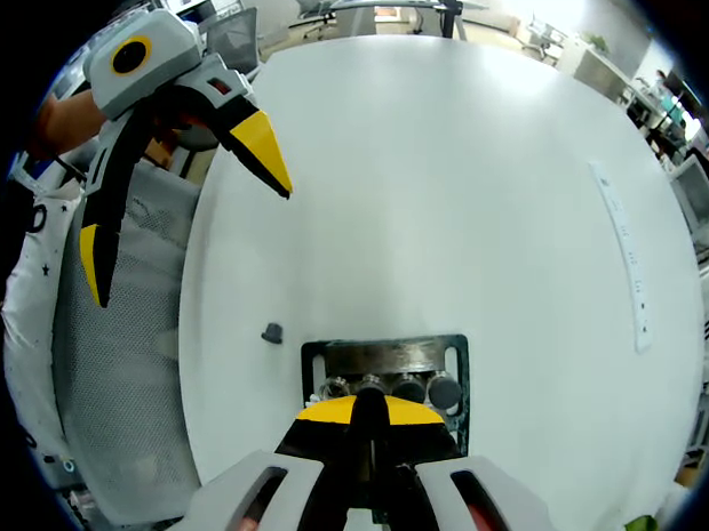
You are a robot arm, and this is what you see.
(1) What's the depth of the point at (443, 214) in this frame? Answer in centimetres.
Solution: 22
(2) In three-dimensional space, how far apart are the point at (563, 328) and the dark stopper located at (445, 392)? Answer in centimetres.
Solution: 16
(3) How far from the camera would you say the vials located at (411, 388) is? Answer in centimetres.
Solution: 12
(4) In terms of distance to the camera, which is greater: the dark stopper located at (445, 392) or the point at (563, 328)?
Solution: point at (563, 328)
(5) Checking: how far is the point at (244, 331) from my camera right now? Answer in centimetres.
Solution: 21
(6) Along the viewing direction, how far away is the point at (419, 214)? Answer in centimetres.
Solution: 22
